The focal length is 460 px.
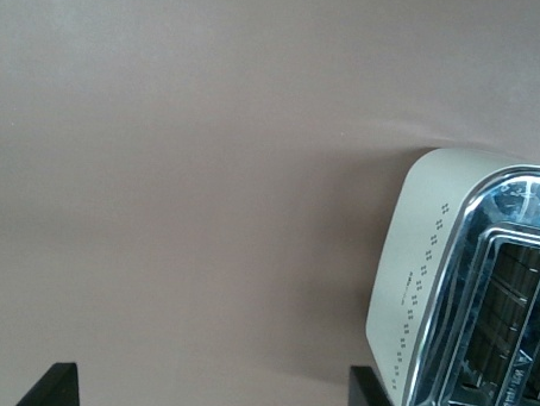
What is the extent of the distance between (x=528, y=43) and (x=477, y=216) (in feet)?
0.833

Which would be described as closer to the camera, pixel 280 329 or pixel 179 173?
pixel 179 173

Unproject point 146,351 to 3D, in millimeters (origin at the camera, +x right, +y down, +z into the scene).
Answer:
(-150, 182, 552)

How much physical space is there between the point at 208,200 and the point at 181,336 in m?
0.170

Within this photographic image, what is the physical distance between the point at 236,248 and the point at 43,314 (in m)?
0.252

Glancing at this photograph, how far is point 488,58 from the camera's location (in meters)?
0.483

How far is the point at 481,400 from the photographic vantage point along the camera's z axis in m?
0.375

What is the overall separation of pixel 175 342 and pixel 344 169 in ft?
0.937

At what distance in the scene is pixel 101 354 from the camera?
0.553 metres

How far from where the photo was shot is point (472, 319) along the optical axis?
0.349m

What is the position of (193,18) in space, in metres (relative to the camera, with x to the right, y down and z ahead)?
(-0.080, -0.192, 0.477)

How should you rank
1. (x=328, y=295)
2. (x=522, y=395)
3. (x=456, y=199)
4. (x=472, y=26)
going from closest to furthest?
(x=456, y=199), (x=522, y=395), (x=472, y=26), (x=328, y=295)

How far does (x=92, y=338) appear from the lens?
1.802 feet

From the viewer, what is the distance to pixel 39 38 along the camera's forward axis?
482 millimetres

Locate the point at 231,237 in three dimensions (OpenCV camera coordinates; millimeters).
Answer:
(-44, 39, 523)

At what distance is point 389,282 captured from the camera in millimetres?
464

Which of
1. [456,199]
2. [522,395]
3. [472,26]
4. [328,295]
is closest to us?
[456,199]

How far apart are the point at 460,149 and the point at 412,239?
127mm

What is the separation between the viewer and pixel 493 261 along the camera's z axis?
33.8 cm

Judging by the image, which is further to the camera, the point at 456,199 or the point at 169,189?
the point at 169,189

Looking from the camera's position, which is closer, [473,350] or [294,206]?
[473,350]

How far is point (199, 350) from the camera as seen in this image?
0.551 meters

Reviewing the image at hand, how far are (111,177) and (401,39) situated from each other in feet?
1.131
